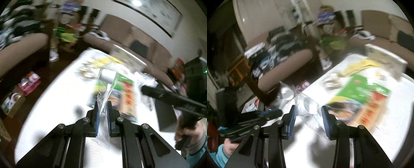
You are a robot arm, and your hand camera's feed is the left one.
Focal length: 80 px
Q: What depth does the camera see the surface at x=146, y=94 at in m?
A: 0.124
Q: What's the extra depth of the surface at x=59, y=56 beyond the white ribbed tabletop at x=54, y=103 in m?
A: 0.831
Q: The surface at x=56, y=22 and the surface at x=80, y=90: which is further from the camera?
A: surface at x=56, y=22
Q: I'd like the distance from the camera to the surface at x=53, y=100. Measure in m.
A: 0.230
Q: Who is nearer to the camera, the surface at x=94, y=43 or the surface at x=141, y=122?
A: surface at x=141, y=122
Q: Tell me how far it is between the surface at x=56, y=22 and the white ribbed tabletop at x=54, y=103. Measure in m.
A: 1.178
